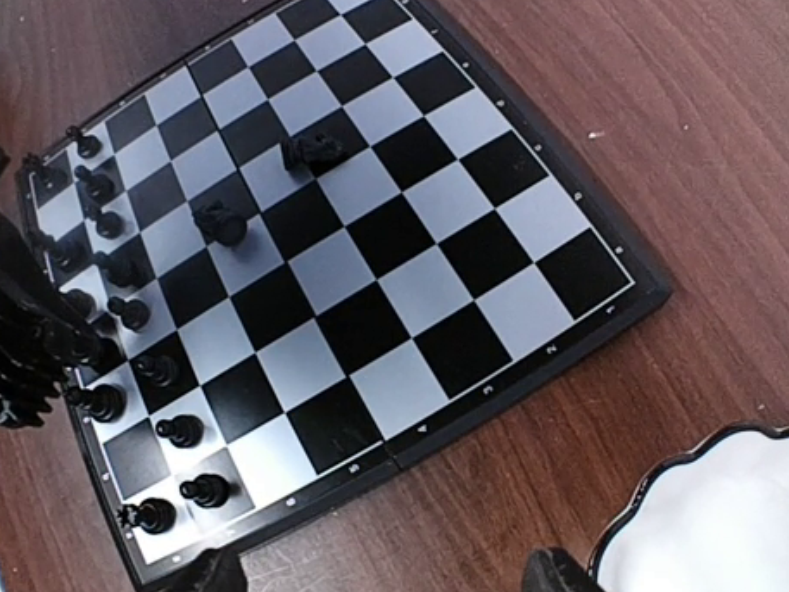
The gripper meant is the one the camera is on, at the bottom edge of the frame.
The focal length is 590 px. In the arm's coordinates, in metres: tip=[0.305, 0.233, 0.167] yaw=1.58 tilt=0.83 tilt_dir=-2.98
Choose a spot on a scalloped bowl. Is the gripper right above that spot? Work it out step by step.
Scalloped bowl: pixel (753, 549)
Spot straight below the gripper: (445, 536)
Offset right in the image ≈ 0.135 m
Offset up in the image ≈ -0.022 m
Image right, in the arm's axes = (cos(yaw), sin(yaw)) = (cos(1.58), sin(1.58)) = (-0.009, 1.000)
Image up, in the arm's axes = (-sin(yaw), cos(yaw)) = (-1.000, -0.009)
Move = offset right × image right + offset up × image up = 0.135 × (-0.009, 1.000) + (-0.022) × (-1.000, -0.009) = (0.021, 0.135) m
New position = tip + move = (0.305, 0.233) + (0.021, 0.135) = (0.326, 0.368) m
Distance to move = √(0.021² + 0.135²) = 0.137 m
Lined up (within 0.02 m)? 0.137 ≥ 0.02, so no
